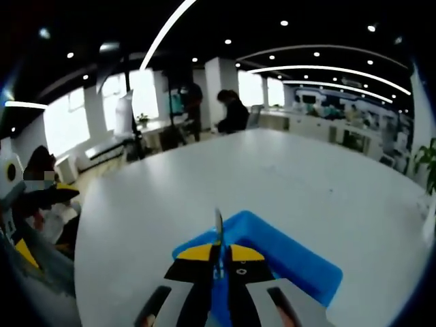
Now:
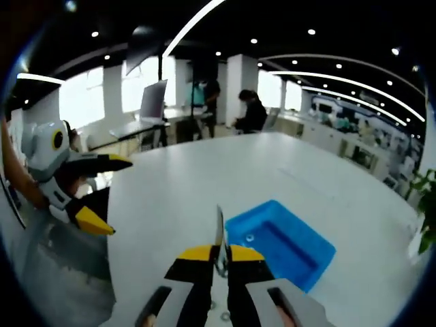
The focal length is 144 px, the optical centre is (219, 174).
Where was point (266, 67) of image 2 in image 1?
[245, 66]
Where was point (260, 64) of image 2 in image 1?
[238, 64]
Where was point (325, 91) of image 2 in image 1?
[307, 82]
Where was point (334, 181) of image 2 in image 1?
[329, 171]
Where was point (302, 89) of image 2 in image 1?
[283, 84]
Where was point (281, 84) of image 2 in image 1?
[262, 81]
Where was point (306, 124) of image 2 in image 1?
[292, 117]
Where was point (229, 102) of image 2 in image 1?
[211, 106]
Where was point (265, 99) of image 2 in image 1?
[246, 99]
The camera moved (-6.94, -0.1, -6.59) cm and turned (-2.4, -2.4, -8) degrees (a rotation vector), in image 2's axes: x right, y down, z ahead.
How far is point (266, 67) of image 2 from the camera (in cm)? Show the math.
Match in image 1: (245, 66)
Lens distortion: too large to triangulate
Depth ≈ 384.6 cm
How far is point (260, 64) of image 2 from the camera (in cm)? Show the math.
Match in image 1: (238, 64)
Lens distortion: too large to triangulate
Depth ≈ 359.7 cm
